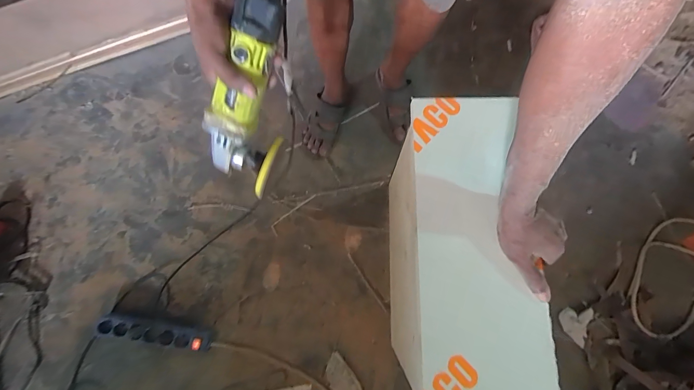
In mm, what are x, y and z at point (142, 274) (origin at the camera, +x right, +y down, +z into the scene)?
(-613, 237, 939)

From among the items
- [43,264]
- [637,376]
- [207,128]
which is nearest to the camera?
[207,128]

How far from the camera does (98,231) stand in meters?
0.965

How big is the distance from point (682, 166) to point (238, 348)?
145.4 centimetres

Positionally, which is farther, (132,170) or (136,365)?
(132,170)

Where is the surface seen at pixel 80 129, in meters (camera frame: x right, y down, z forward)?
(-0.861, -0.213, 1.015)

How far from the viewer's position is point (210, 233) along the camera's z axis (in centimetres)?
94.6

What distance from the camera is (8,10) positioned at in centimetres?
110.4

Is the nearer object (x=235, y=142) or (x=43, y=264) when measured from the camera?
(x=235, y=142)

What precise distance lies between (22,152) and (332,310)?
115.0 cm

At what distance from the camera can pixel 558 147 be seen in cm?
33.1

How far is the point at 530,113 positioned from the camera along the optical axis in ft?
1.061

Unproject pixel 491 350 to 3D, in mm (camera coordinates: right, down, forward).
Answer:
(196, 211, 426)

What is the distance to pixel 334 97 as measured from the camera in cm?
87.9

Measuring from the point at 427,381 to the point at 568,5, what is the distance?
0.437 metres

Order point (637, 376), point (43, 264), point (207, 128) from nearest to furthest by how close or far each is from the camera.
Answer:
point (207, 128) → point (637, 376) → point (43, 264)

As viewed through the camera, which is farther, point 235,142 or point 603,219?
point 603,219

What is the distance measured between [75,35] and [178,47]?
1.092 ft

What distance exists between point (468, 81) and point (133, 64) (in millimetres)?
1158

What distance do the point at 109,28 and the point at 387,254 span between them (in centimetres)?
123.0

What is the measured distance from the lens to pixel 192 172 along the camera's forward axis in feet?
3.229

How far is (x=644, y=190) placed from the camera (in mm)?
972

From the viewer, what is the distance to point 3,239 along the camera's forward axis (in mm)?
926
